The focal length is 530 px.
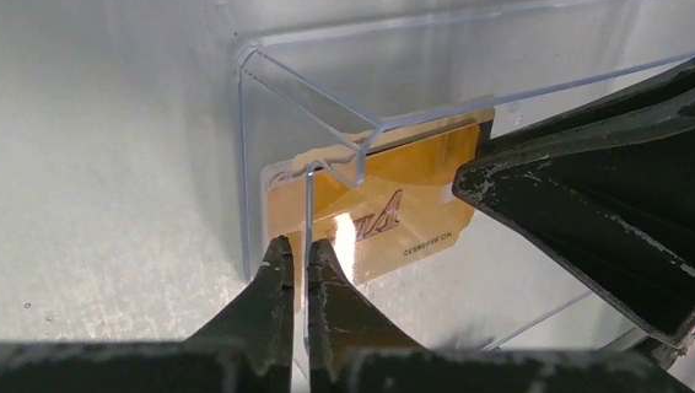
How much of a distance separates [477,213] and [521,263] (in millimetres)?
67

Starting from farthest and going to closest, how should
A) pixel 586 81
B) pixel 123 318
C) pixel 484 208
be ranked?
pixel 586 81 > pixel 484 208 > pixel 123 318

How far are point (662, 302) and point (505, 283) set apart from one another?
0.147 m

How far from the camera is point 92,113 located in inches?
5.06

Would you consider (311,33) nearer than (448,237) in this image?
Yes

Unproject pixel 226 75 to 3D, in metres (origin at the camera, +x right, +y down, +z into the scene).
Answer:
(-0.034, -0.034, 0.145)

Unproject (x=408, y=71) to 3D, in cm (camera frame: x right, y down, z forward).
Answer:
(2.1, -4.3, 18.3)

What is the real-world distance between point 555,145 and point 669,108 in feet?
0.097

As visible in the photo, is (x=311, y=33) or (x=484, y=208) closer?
(x=311, y=33)

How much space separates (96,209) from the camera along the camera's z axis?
0.142m

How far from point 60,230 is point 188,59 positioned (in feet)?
0.190

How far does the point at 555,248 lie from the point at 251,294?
0.112 m

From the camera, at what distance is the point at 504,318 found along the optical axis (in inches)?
12.63

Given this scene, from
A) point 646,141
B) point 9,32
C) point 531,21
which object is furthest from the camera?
point 531,21

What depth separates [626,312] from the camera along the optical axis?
0.161m

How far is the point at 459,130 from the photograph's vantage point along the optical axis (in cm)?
18.3

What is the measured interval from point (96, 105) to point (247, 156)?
4.8 centimetres

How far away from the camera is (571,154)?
0.514 ft

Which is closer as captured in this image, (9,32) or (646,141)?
(9,32)

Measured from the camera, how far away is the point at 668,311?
6.02 inches

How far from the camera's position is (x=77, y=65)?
0.397 feet

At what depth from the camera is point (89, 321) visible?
0.516 ft

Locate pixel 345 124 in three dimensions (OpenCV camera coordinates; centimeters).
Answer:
(-0.1, -2.4, 17.3)
